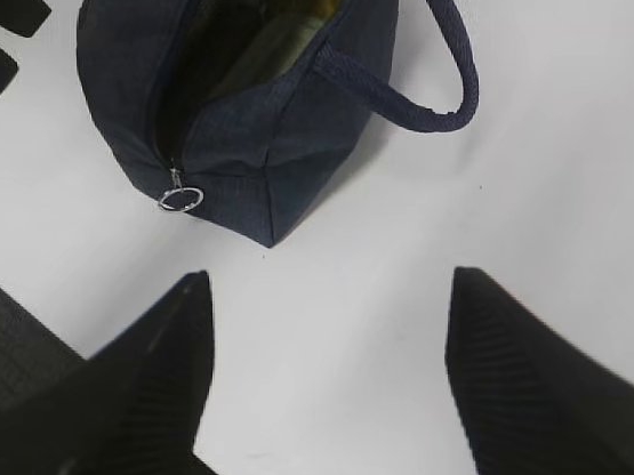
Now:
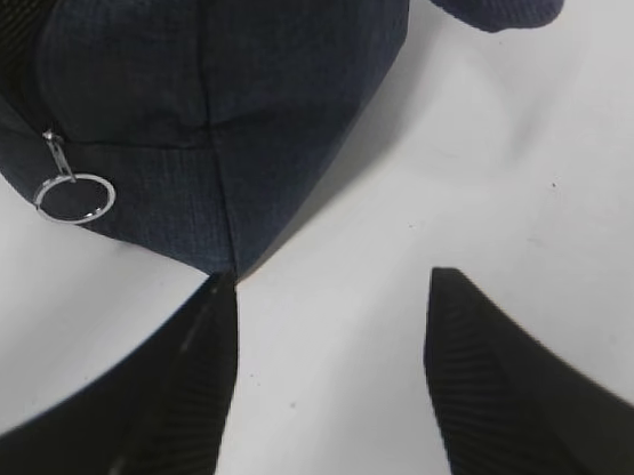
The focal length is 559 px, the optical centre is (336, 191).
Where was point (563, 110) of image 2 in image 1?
[495, 133]
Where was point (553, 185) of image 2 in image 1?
[479, 190]
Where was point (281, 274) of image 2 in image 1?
[300, 243]
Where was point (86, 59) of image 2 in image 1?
[207, 144]
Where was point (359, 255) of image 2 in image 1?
[350, 232]
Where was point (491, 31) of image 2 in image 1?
[428, 129]
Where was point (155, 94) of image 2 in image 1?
[240, 157]
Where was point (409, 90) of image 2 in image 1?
hidden
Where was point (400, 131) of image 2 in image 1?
[382, 144]
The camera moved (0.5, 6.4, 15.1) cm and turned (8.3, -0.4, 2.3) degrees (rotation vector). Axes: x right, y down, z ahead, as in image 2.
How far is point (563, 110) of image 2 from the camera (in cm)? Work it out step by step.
Match in image 1: (495, 133)
Lens distortion: small
With the camera's turn undone = (495, 133) rotated by (-8.3, 0.4, -2.3) degrees = (498, 208)
Parallax in y = 208 − 110 = 98 px
Pixels from centre = 208 − 191 = 17 px
Depth = (focal length × move down − pixels from centre × move ahead) ÷ parallax = (559 × 6.4 − 17 × 15.1) ÷ 98 = (3577.6 − 256.7) ÷ 98 = 3320.9 ÷ 98 = 33.9 cm
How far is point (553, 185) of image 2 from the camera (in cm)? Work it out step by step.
Match in image 1: (479, 190)
Lens distortion: small
With the camera's turn undone = (479, 190) rotated by (-8.3, 0.4, -2.3) degrees = (486, 266)
Parallax in y = 266 − 185 = 81 px
Pixels from centre = 266 − 191 = 75 px
Depth = (focal length × move down − pixels from centre × move ahead) ÷ parallax = (559 × 6.4 − 75 × 15.1) ÷ 81 = (3577.6 − 1132.5) ÷ 81 = 2445.1 ÷ 81 = 30.2 cm
